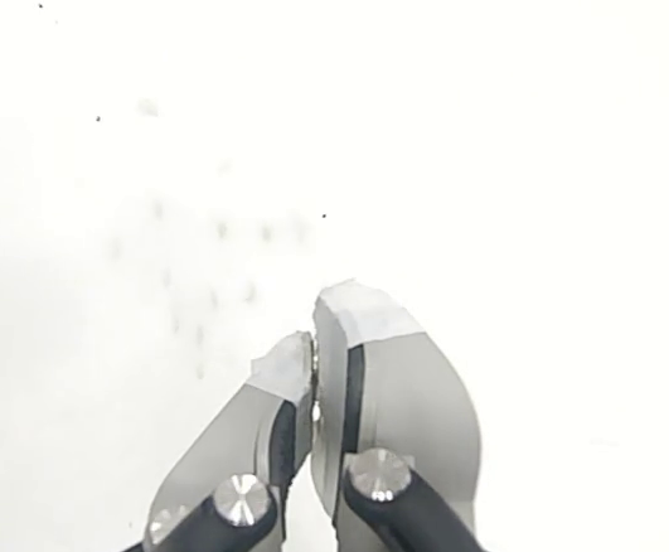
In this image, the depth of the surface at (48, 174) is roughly 0.220 metres.
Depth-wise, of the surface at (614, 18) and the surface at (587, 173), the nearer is the surface at (587, 173).
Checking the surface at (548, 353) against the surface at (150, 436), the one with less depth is the surface at (150, 436).
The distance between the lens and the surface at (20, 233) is 0.205 metres.
